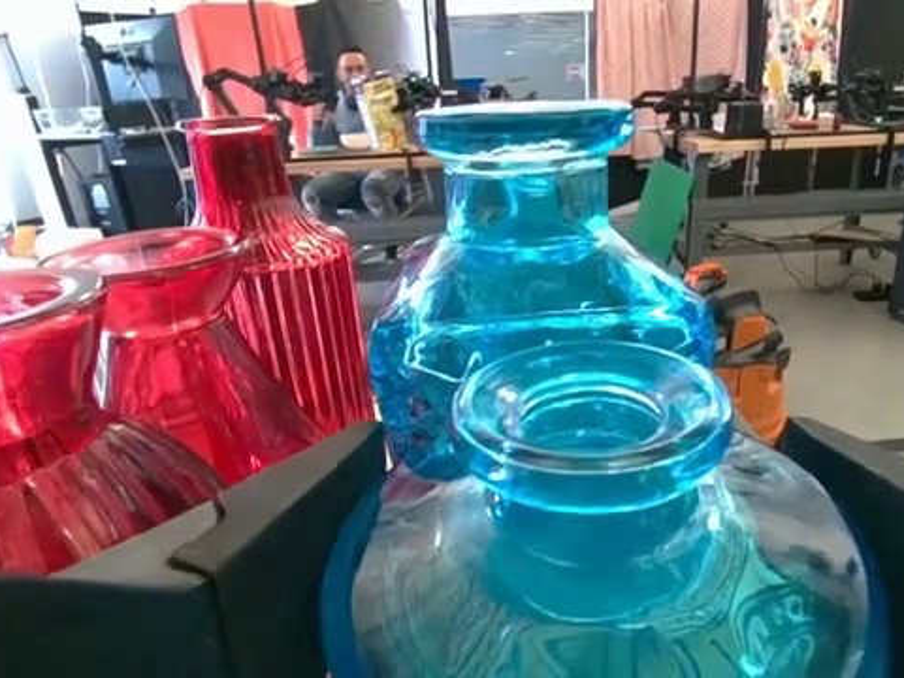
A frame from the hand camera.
**Question:** If I put my fingers on the left side of the squat teal vase at pixel x=633, y=552, from the camera's view, are they between the squat teal vase at pixel x=633, y=552 and the red vase at pixel x=48, y=477?
**Answer:** yes

**Question:** If the squat teal vase at pixel x=633, y=552 were shoved to the left across the picture, would it head toward the edge or the middle?
**Answer:** the middle

**Question:** With view-space z negative in front of the camera, would the smaller pink bottle vase at pixel x=181, y=379 or the red vase at pixel x=48, y=477 have a z of smaller magnitude? Answer the red vase at pixel x=48, y=477 or the smaller pink bottle vase at pixel x=181, y=379.
**Answer:** the red vase

**Question:** For which would a laser rangefinder at the camera measure a shorter light flight time: the red vase at pixel x=48, y=477 or the smaller pink bottle vase at pixel x=181, y=379?
**Answer:** the red vase

